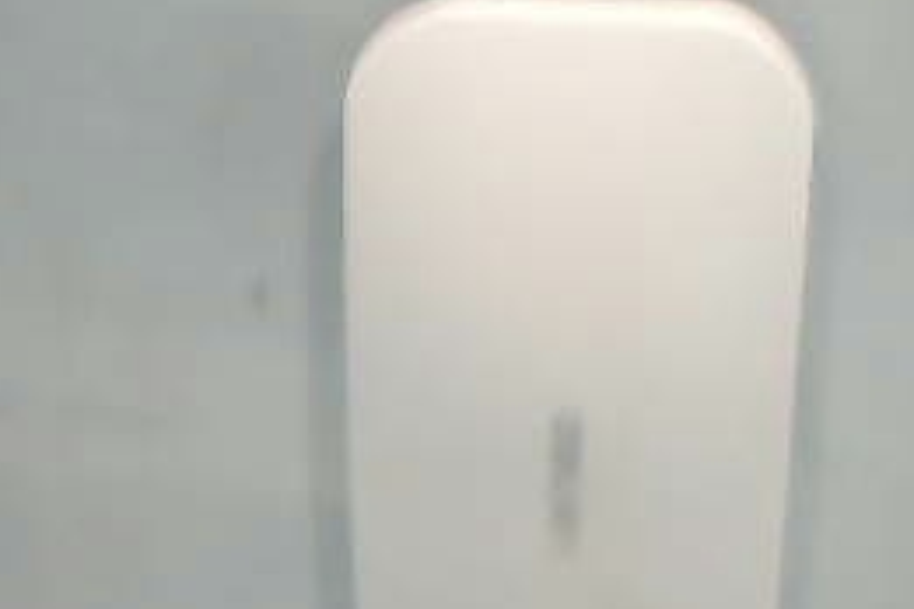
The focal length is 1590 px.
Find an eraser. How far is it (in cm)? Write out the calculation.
Location: (579, 404)
Edge pixels: (344, 407), (796, 407)
Apparent size = 796 − 344 = 452 px
True size ≈ 7.0 cm
Depth = focal length × true size / apparent size = 1590 × 7.0 / 452 = 24.6 cm
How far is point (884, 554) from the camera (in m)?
0.251
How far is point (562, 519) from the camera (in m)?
0.248
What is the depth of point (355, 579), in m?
0.260
